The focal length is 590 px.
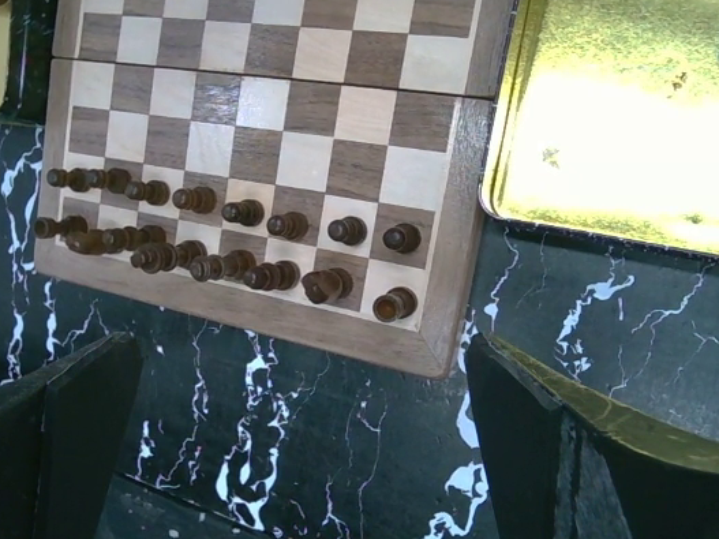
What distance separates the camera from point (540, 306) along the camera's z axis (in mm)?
315

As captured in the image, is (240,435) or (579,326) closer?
(579,326)

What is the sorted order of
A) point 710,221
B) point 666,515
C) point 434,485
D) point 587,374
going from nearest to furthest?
point 666,515 < point 710,221 < point 587,374 < point 434,485

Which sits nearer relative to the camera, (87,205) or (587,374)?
(587,374)

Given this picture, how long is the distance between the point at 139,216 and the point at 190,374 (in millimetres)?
108

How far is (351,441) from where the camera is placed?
0.353 m

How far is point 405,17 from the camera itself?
30.3 centimetres

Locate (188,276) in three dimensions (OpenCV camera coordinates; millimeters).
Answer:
(-104, 4, 355)

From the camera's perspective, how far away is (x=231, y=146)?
1.112 ft

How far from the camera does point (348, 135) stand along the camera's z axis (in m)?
0.316

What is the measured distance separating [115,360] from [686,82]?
0.282 m

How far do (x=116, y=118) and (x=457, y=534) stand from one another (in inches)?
12.69

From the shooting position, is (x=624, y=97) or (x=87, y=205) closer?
(x=624, y=97)

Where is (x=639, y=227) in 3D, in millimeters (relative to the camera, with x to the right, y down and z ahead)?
(137, -21, 296)

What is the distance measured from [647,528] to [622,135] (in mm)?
264

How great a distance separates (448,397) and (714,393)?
12.9 cm

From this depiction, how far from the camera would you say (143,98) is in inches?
14.02

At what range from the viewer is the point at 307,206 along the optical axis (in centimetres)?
32.6

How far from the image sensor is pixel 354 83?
31.4 cm

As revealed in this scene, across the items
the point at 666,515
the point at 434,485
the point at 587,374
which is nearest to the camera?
the point at 666,515

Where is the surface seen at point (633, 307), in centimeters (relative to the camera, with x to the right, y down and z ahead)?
(13.6, 1.9, 30.1)

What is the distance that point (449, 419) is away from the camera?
0.333 m

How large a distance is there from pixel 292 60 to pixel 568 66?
0.470ft
